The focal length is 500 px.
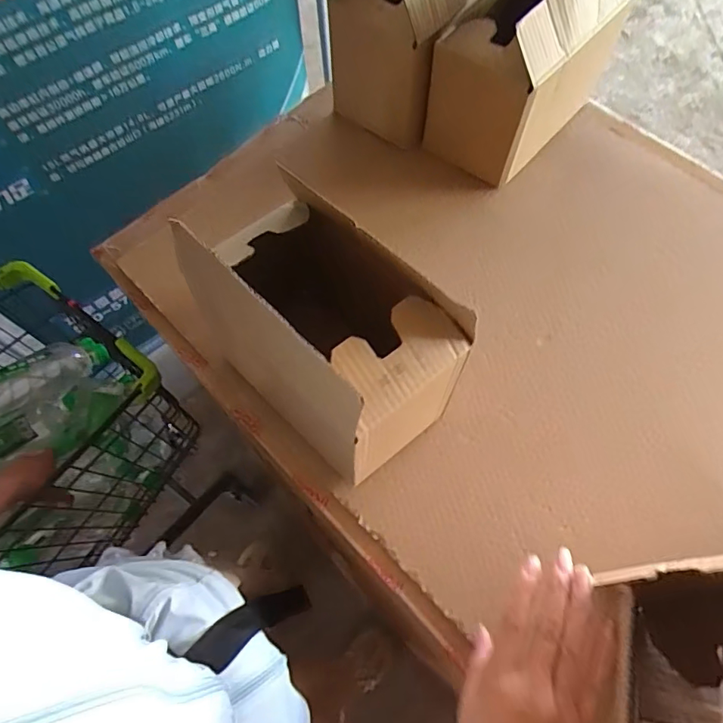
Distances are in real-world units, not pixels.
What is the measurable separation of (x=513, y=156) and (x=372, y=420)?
443 mm

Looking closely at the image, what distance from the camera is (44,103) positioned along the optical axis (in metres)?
0.822

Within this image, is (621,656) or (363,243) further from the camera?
(363,243)

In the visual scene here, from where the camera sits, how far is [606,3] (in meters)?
0.567

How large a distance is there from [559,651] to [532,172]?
0.596 metres

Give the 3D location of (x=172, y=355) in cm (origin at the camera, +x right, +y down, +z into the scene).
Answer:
(-48.7, -1.7, 128.6)

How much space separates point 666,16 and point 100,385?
249.9 centimetres

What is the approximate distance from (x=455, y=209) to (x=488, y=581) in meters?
0.484

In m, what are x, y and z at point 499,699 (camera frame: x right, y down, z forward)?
(0.083, 0.204, 0.301)

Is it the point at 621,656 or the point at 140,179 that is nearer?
the point at 621,656

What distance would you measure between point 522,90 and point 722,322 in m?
0.363

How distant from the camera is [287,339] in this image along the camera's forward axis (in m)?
0.358

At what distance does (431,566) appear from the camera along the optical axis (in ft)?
1.624

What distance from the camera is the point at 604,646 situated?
307mm

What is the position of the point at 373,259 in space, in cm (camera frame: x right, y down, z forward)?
(1.0, -8.3, 40.6)

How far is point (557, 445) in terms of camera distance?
55.0 centimetres

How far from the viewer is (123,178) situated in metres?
0.976

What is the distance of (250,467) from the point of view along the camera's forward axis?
1.351 m

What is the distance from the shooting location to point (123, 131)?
92.8 cm

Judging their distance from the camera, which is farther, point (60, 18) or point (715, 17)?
point (715, 17)

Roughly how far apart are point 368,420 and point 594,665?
211 mm

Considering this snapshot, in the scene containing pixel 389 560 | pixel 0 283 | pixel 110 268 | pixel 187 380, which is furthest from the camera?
pixel 187 380

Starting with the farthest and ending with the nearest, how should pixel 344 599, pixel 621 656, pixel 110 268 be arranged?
pixel 344 599 > pixel 110 268 > pixel 621 656
